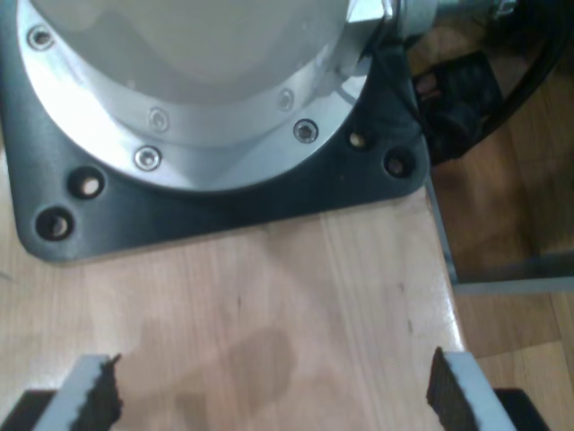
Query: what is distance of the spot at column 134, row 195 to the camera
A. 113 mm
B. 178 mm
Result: B. 178 mm
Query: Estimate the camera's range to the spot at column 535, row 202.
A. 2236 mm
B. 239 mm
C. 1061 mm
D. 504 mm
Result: C. 1061 mm
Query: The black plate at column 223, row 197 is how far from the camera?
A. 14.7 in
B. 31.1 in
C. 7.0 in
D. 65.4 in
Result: C. 7.0 in
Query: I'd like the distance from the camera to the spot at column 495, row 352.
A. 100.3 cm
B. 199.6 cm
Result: A. 100.3 cm
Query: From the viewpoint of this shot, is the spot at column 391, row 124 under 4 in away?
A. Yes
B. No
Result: B. No
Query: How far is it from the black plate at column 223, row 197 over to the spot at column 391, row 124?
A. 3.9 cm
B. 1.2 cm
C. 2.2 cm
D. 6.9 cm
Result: D. 6.9 cm
